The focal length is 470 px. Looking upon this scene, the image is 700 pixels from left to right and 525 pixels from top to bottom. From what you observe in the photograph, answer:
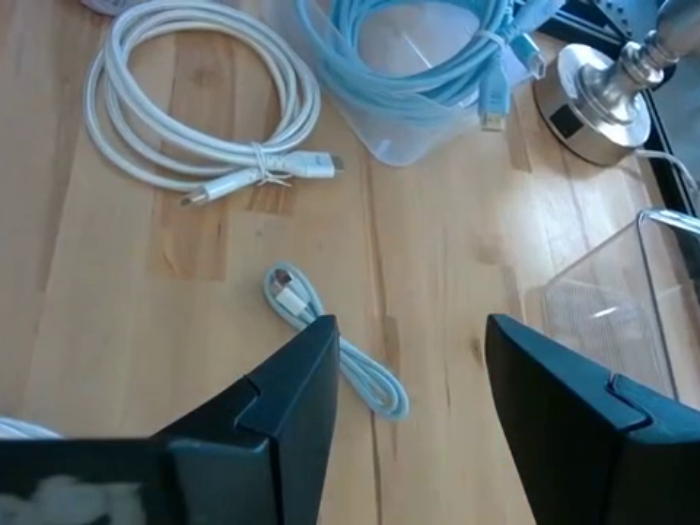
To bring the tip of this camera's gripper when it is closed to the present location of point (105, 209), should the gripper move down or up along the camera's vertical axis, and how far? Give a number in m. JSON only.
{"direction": "up", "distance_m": 0.048}

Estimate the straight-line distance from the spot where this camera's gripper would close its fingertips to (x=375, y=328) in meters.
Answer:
0.198

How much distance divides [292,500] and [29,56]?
1.074 feet

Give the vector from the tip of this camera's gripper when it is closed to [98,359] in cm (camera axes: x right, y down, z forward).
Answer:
(-14.2, 3.0, 13.4)

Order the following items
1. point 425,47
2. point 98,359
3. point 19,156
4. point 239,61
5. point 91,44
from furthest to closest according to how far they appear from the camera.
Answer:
1. point 425,47
2. point 239,61
3. point 91,44
4. point 19,156
5. point 98,359

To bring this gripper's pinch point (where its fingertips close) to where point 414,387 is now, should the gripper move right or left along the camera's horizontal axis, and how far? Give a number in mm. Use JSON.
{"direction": "right", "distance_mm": 24}

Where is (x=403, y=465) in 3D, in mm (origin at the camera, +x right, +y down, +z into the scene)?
(32, 120, 278)

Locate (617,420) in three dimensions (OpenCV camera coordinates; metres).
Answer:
(0.035, 0.021, 0.059)

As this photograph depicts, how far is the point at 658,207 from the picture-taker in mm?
484

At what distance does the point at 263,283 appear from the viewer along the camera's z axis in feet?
0.948

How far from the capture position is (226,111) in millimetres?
327

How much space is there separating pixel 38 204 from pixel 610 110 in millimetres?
470

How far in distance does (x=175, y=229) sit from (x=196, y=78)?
116mm

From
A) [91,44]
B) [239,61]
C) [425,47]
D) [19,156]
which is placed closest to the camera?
[19,156]

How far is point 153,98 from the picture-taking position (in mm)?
310

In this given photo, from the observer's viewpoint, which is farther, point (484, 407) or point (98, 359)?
point (484, 407)

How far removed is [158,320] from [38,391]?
0.060m

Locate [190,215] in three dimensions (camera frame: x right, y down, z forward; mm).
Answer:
(-95, -28, 289)

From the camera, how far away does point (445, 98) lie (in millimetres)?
325

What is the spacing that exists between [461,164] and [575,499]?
13.82 inches

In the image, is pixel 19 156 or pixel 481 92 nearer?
pixel 19 156

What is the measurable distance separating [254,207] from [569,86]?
1.096ft

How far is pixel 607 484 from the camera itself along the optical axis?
0.060 meters

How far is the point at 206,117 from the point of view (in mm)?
319

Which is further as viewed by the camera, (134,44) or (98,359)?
(134,44)

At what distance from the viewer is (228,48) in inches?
13.70

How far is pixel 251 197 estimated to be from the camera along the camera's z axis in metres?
0.309
